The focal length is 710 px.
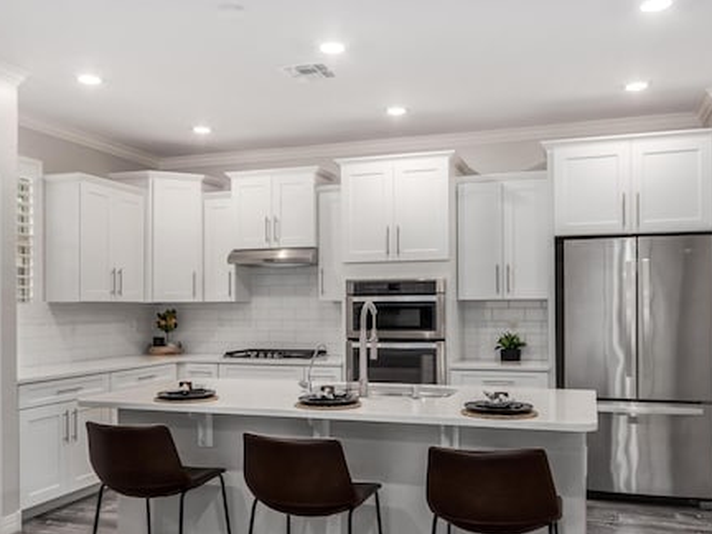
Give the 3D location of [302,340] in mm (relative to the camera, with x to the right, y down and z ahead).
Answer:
(-479, 658, 6305)

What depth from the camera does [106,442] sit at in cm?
301

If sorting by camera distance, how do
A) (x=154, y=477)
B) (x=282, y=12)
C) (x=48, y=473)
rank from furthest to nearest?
(x=48, y=473), (x=282, y=12), (x=154, y=477)

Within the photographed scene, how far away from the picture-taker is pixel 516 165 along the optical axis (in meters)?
5.89

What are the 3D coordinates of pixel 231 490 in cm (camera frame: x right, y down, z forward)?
(-60, 108, 337)

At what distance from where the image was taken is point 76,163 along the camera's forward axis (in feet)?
19.0

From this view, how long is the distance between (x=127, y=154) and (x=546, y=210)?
369 cm

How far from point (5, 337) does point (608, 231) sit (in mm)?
3983

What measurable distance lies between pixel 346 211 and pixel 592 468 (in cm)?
264

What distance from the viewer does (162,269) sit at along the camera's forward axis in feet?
19.9

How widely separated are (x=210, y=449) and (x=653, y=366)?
9.88 ft

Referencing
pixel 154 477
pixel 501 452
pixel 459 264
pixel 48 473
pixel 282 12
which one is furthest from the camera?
pixel 459 264

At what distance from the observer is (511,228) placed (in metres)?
5.44

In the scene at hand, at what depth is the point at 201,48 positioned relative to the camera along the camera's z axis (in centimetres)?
400

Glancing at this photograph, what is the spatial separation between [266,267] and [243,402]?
332 centimetres

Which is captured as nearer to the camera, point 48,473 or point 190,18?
point 190,18

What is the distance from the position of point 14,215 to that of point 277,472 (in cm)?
260

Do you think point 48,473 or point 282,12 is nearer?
point 282,12

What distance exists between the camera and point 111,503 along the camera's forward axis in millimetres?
4874

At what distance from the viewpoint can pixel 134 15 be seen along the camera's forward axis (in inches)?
139

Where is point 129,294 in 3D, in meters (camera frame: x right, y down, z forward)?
(-1.87, 0.23, 5.81)

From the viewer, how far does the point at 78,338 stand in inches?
222

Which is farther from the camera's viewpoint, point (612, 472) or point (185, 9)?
point (612, 472)
